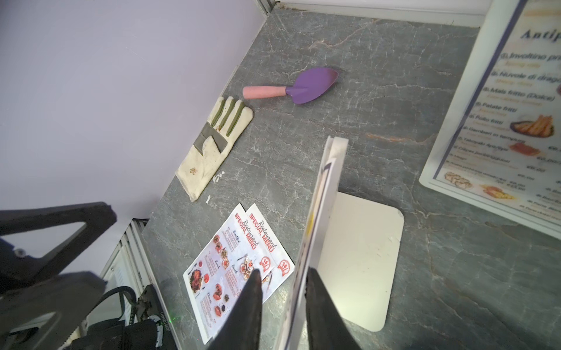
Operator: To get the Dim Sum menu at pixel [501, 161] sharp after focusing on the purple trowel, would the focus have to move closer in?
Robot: yes
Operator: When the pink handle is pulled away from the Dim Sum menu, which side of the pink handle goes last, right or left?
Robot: right
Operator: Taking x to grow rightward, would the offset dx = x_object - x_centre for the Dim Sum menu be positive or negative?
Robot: positive
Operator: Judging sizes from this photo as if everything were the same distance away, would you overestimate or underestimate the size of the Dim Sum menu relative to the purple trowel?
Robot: overestimate
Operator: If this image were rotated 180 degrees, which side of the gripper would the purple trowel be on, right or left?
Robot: left
